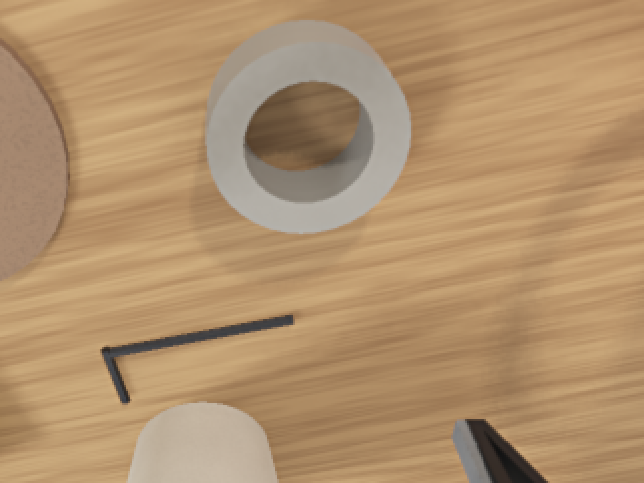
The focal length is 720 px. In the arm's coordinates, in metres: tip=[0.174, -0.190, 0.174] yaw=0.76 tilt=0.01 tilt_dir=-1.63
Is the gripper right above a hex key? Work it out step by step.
Hex key: at (180, 340)
Spot straight below the gripper: (196, 234)
Gap right in the picture ≈ -0.005 m
Gap up in the picture ≈ -0.038 m
Picture right, in the arm's axes = (cos(yaw), sin(yaw)) = (cos(0.76), sin(0.76)) = (0.725, 0.689)
Picture up, in the arm's axes = (-sin(yaw), cos(yaw)) = (-0.689, 0.725)
Move = gap right * picture right + gap up * picture up = -0.005 * (0.725, 0.689) + (-0.038) * (-0.689, 0.725) = (0.023, -0.031) m
Target = tip + move = (0.174, -0.190) + (0.023, -0.031) = (0.197, -0.221) m
Length of the move = sqrt(0.023^2 + (-0.031)^2) = 0.039 m
Lined up (within 0.02 m)? 0.039 >= 0.02, so no
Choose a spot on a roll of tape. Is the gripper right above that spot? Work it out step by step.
Roll of tape: at (331, 180)
Spot straight below the gripper: (196, 234)
Gap right in the picture ≈ 0.036 m
Gap up in the picture ≈ 0.024 m
Picture right, in the arm's axes = (cos(yaw), sin(yaw)) = (cos(0.76), sin(0.76)) = (0.725, 0.689)
Picture up, in the arm's axes = (-sin(yaw), cos(yaw)) = (-0.689, 0.725)
Move = gap right * picture right + gap up * picture up = 0.036 * (0.725, 0.689) + 0.024 * (-0.689, 0.725) = (0.010, 0.042) m
Target = tip + move = (0.174, -0.190) + (0.010, 0.042) = (0.184, -0.148) m
Length of the move = sqrt(0.010^2 + 0.042^2) = 0.043 m
Lined up (within 0.02 m)? 0.043 >= 0.02, so no
